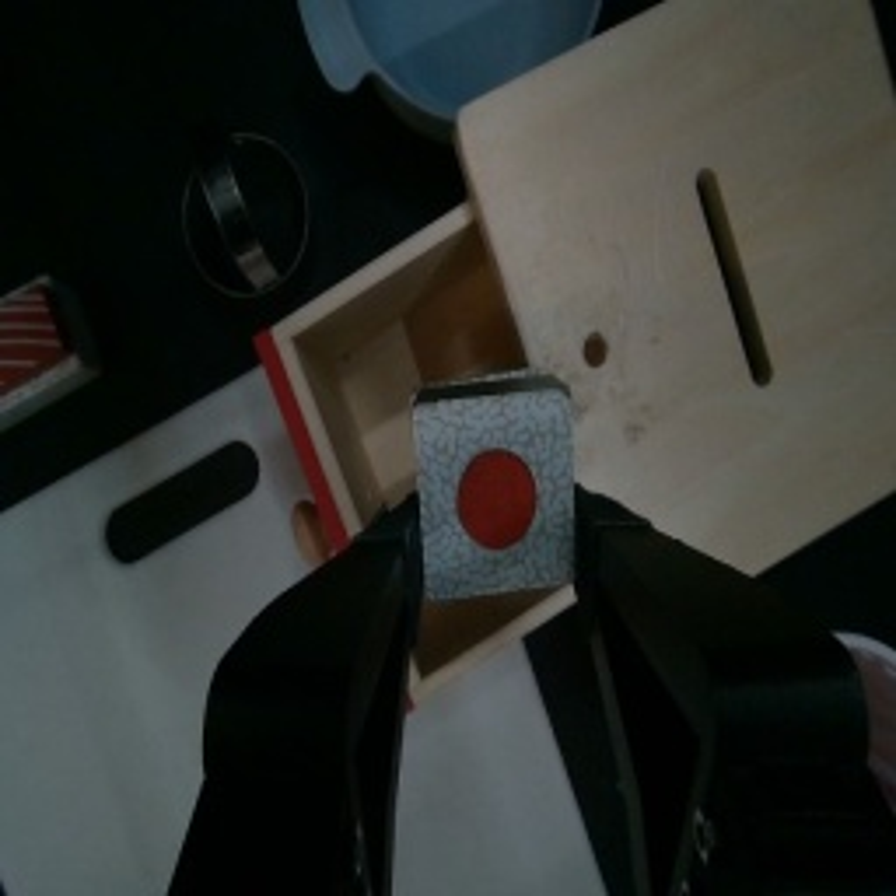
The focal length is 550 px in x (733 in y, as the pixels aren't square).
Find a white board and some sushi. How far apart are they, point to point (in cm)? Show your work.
White board: pixel (141, 684), depth ≈ 28.2 cm
Sushi: pixel (491, 495), depth ≈ 13.0 cm
Difference across the image ≈ 19.0 cm
Depth difference = 28.2 − 13.0 = 15.2 cm
Straight-line distance = √(difference across the image² + depth difference²) = √(19.0² + 15.2²) = 24.3 cm
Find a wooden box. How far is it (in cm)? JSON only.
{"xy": [666, 211], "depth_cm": 18.9}
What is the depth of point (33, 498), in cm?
27.7
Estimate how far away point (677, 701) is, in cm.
8.2
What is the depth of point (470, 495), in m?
0.13
